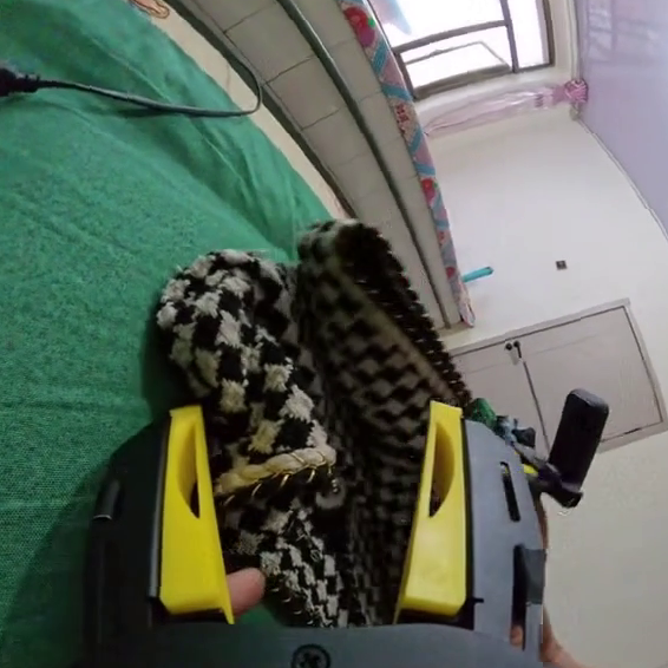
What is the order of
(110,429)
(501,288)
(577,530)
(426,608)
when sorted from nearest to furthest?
(426,608) < (110,429) < (577,530) < (501,288)

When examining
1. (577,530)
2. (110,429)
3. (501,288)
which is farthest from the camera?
(501,288)

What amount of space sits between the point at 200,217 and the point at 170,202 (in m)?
0.032

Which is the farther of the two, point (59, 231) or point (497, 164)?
point (497, 164)

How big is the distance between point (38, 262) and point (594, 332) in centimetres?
307.2

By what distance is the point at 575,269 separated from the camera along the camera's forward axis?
2.455 m

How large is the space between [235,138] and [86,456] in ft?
1.136

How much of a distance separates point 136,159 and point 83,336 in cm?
15.4

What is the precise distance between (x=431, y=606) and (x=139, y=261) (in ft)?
0.672

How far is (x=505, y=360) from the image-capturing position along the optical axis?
246.4cm

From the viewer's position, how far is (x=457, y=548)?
6.4 centimetres

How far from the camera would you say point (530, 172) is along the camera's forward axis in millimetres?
2862

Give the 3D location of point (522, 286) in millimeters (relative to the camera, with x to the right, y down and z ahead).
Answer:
(1580, -464, 2593)

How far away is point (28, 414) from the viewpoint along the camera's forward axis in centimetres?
8.9

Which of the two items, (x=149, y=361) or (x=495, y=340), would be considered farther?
(x=495, y=340)

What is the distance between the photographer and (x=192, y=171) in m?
0.272

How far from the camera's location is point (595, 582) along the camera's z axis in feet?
5.109

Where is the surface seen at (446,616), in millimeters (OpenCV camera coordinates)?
(25, 57, 50)

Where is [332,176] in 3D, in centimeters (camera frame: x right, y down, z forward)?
(-0.3, -63.9, 129.2)

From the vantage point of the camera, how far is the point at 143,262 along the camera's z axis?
175mm

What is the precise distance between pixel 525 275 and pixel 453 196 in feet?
3.470

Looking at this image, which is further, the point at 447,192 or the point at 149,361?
the point at 447,192

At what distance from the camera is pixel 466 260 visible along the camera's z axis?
9.343 ft
